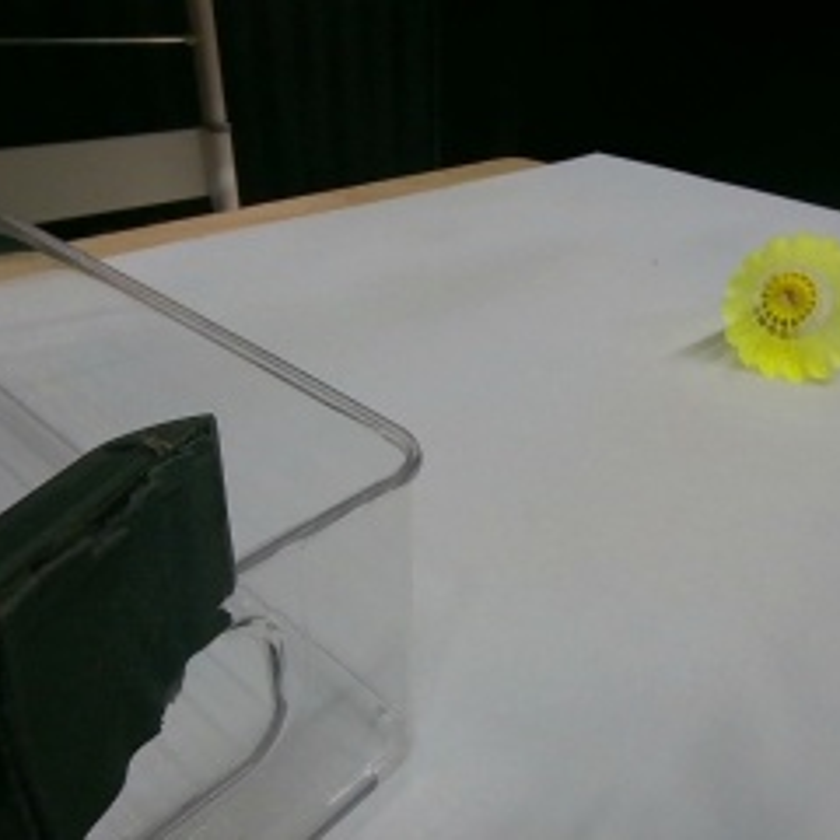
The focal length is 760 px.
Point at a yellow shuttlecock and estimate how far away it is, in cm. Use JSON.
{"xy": [803, 295], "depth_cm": 33.8}
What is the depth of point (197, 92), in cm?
165.7
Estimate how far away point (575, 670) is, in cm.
19.3
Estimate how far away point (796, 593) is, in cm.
22.4
